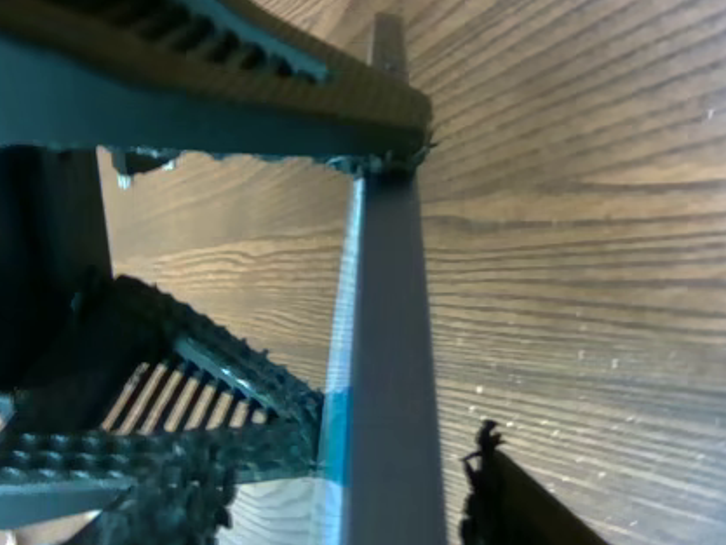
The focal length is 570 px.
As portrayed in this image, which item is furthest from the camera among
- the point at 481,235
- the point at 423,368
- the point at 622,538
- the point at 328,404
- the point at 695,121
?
the point at 481,235

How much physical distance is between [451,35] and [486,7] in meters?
0.020

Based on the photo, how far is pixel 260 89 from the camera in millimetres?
72

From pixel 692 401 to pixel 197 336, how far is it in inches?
6.24

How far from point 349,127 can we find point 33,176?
0.273 ft

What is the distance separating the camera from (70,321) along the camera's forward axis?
0.146 metres

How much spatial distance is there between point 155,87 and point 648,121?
6.94 inches

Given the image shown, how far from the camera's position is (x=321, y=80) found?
0.086 m

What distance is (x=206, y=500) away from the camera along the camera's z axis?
3.42 inches

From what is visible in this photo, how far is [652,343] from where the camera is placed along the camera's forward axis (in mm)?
196

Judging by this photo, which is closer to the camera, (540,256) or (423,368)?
(423,368)

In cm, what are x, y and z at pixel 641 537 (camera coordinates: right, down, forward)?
(9.9, 9.5, 20.4)

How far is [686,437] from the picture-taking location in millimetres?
190

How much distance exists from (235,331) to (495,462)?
0.372m

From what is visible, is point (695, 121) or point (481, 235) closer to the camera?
point (695, 121)

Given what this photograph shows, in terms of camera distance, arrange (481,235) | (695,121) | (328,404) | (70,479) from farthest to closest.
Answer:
(481,235) → (695,121) → (328,404) → (70,479)

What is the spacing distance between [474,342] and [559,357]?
4.2cm

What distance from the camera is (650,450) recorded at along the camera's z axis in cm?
19.9

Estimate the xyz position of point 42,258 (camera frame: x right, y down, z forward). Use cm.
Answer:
(-7.7, -0.3, 13.4)

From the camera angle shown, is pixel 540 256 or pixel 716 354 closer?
pixel 716 354

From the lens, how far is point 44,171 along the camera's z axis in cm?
12.1

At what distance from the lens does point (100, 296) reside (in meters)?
0.155

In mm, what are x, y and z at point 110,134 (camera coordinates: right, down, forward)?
(-31, -17, 68)
